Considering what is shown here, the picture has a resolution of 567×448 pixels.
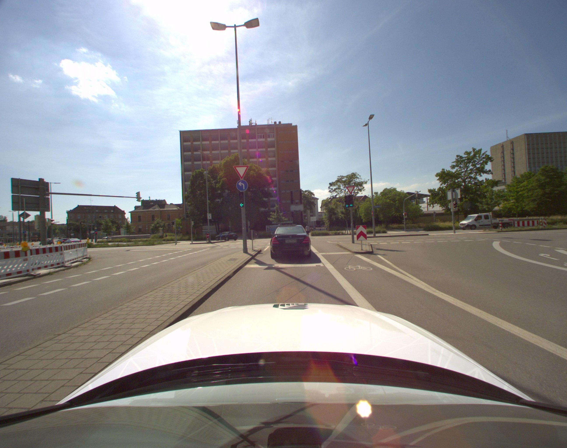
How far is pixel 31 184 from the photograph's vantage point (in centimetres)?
1630

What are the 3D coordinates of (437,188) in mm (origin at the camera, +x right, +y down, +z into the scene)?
(31726, -7056, 44901)

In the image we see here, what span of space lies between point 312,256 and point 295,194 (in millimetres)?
68248

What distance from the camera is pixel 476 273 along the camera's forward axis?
19.8ft

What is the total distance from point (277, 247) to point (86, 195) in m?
21.0

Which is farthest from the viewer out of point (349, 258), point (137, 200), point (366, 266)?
point (137, 200)

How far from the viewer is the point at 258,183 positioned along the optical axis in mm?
53581

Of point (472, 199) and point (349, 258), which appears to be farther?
point (472, 199)

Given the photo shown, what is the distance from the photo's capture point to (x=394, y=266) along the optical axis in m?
7.08

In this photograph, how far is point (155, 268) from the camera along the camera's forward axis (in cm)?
837

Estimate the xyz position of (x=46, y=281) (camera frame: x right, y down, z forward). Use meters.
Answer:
(-8.34, 2.01, 7.33)

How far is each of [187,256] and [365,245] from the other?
10.3 meters

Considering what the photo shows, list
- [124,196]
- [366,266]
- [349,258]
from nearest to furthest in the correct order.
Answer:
1. [366,266]
2. [349,258]
3. [124,196]

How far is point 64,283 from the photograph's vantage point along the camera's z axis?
6.73 meters

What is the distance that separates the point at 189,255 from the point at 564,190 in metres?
65.6

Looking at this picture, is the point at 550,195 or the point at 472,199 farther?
the point at 550,195

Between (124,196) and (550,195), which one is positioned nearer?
(124,196)

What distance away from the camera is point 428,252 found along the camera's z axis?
32.4 feet

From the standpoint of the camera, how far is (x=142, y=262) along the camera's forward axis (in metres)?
10.8

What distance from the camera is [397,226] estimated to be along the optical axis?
138 ft

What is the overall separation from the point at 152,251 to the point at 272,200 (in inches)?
2406

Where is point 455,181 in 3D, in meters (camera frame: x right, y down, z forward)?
(34.56, -8.37, 43.58)

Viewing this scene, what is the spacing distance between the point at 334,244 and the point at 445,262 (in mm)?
7365
